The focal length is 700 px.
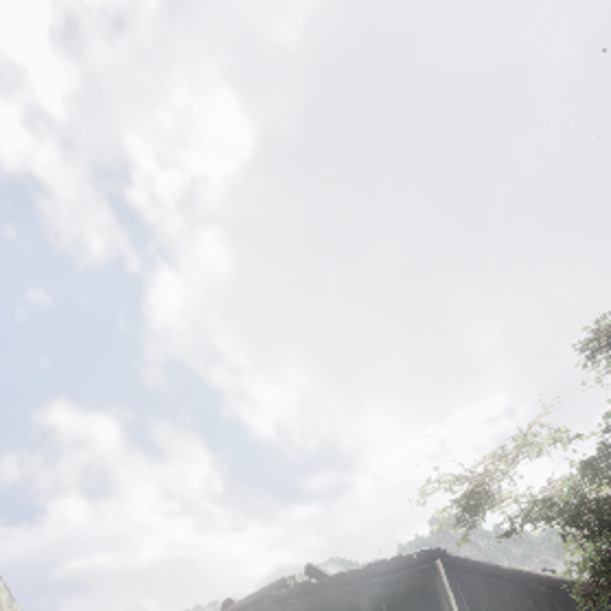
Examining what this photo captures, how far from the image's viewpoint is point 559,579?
1990cm

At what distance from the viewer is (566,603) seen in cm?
1959

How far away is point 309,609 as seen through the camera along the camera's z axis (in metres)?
19.4

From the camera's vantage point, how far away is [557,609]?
19.5 meters

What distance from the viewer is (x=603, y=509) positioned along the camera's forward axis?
1230cm

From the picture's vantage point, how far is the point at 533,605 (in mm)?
19786
